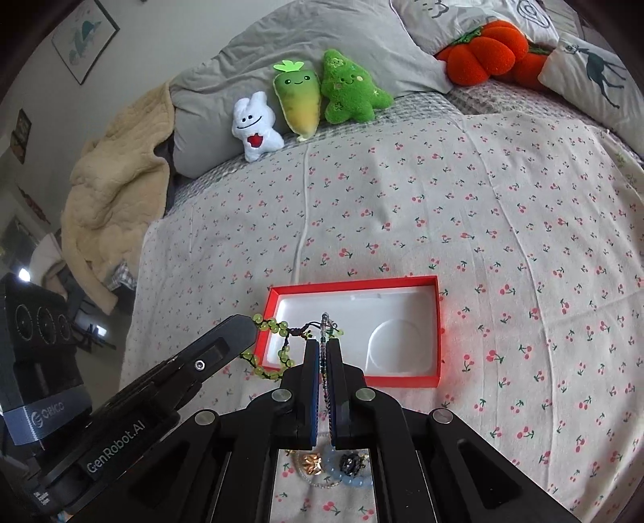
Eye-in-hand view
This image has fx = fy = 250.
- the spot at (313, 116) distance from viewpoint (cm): 49.4
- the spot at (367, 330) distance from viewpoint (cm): 22.9
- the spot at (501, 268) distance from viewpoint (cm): 22.1
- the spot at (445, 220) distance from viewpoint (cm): 28.7
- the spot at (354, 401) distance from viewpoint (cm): 7.5
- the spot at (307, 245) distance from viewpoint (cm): 34.9
